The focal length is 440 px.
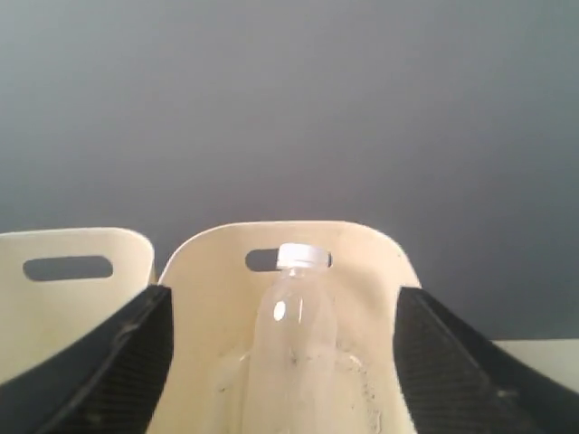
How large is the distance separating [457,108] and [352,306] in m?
0.357

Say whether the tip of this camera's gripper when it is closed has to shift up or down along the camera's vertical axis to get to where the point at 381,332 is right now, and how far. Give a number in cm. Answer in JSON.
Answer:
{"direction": "down", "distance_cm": 7.5}

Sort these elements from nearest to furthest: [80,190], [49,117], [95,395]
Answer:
[95,395], [49,117], [80,190]

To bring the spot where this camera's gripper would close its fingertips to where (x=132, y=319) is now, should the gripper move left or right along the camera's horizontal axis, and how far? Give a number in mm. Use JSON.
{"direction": "left", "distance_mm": 32}

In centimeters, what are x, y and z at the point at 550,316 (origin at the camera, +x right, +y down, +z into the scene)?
(45.2, 20.5, 77.5)

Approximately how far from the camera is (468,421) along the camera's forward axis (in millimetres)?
79

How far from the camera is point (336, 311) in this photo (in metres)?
0.396

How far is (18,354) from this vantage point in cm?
40.0

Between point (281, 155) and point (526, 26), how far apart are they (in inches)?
13.92

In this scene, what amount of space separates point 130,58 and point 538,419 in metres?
0.627

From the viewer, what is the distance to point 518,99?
601 mm

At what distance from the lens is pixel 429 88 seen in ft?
1.968

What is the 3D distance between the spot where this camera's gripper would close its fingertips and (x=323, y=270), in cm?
24.6

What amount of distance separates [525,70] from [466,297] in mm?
383

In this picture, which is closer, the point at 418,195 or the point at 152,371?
the point at 152,371

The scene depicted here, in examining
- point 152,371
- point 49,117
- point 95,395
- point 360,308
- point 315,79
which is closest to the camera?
point 95,395

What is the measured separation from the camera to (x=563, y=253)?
0.710m

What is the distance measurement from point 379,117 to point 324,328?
35.7 cm

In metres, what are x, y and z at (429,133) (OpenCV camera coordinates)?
(0.199, -0.091, 0.631)

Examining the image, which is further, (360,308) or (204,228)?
(204,228)

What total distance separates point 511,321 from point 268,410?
58.5cm

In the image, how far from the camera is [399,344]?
115 millimetres

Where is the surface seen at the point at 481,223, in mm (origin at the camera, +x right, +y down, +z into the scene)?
(300, 40, 694)

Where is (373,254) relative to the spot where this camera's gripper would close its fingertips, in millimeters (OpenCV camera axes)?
(68, 13, 236)

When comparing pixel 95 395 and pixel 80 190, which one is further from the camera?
pixel 80 190

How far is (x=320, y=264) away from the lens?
1.181ft

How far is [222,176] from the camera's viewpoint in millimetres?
683
